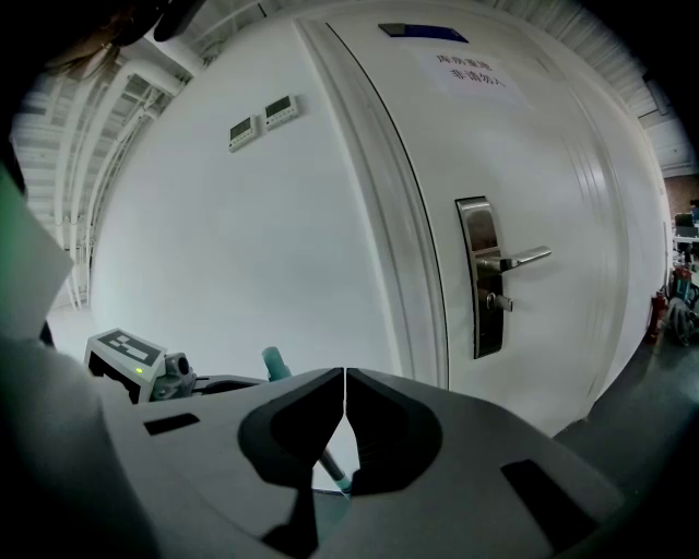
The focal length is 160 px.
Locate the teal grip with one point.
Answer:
(270, 363)

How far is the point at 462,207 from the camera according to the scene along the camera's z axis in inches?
9.92

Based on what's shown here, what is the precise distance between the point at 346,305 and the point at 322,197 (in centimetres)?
21.2

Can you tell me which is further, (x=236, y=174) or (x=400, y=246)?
(x=236, y=174)

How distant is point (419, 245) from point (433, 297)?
99 mm

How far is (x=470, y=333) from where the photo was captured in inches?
11.38

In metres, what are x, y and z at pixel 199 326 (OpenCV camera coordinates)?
(-0.459, 0.139, 0.393)

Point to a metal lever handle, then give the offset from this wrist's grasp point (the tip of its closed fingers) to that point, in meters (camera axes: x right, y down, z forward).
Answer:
(492, 261), offset (0.275, -0.091, 0.147)

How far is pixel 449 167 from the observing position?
249mm

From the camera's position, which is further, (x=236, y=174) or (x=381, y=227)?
(x=236, y=174)

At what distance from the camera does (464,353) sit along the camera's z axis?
0.969ft

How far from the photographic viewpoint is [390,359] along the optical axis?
31.6cm

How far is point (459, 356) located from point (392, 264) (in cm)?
25.0

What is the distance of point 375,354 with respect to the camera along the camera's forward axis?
0.320 metres

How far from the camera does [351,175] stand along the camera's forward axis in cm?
27.5

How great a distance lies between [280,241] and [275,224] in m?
0.038

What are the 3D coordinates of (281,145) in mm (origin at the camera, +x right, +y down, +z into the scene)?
(-148, -296, 284)

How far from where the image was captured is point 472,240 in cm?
25.7
